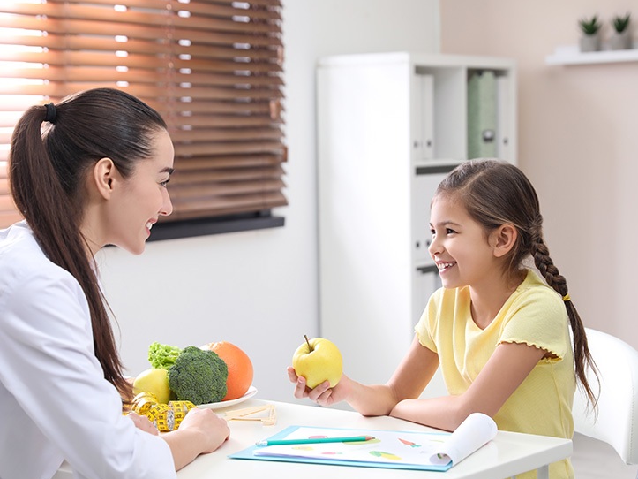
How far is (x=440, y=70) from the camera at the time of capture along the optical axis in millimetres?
3566

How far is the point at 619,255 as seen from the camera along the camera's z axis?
3.78m

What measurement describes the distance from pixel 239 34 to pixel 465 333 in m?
1.81

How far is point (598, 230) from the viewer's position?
383 cm

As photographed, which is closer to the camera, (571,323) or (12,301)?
(12,301)

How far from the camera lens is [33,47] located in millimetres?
2673

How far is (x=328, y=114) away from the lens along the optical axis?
11.5ft

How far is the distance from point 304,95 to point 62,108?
2113mm

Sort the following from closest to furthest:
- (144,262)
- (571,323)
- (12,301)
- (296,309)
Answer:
1. (12,301)
2. (571,323)
3. (144,262)
4. (296,309)

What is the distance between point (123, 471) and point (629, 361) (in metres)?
0.91

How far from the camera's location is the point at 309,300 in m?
3.56

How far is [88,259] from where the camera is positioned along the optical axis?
1.39 metres

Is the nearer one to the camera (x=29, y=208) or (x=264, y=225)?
(x=29, y=208)

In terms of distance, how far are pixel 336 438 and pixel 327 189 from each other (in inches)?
84.7

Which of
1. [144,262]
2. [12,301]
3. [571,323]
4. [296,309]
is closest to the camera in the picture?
[12,301]

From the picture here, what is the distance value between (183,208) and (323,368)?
1.53 m

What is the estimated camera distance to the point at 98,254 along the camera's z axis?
2725 mm

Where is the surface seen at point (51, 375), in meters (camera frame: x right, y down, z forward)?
(-0.33, 0.17, 1.21)

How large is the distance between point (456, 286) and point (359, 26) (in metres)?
2.16

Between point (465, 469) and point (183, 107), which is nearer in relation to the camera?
point (465, 469)

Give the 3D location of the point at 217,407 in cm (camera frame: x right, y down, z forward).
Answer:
(-17, 28, 164)

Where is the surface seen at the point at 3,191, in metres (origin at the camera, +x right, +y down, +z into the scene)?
(-0.83, -0.13, 2.57)

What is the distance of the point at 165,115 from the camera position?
2983mm
